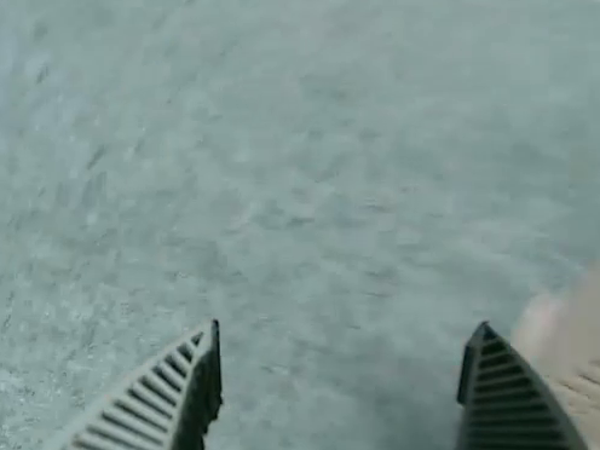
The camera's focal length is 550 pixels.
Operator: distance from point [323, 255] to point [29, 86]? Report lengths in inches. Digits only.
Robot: 9.9
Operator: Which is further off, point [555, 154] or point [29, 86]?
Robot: point [29, 86]
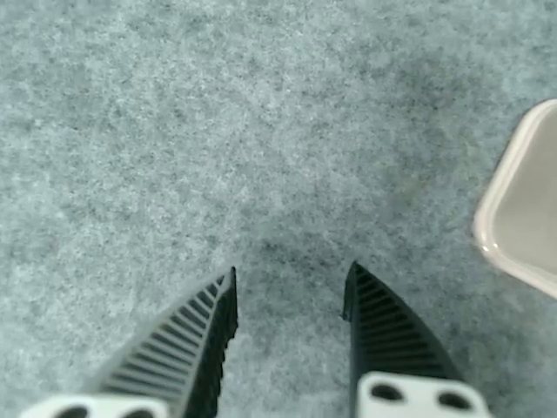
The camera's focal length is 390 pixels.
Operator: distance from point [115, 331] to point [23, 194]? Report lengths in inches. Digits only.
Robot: 1.9
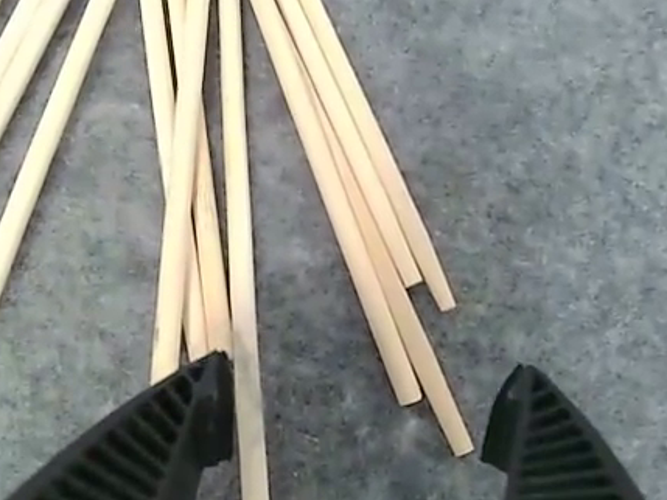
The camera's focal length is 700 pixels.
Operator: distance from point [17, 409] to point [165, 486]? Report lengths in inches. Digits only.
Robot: 2.8
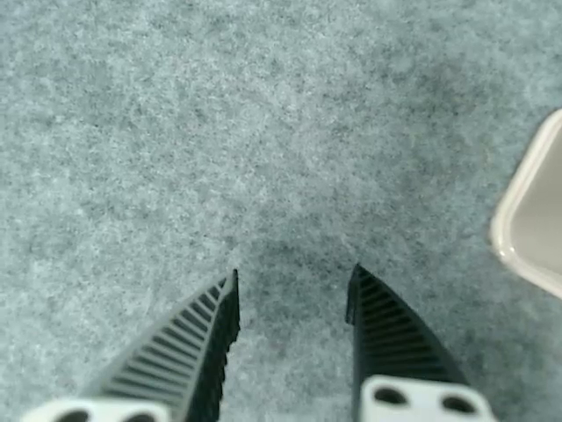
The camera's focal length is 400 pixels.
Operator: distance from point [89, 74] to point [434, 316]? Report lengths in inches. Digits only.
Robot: 5.2
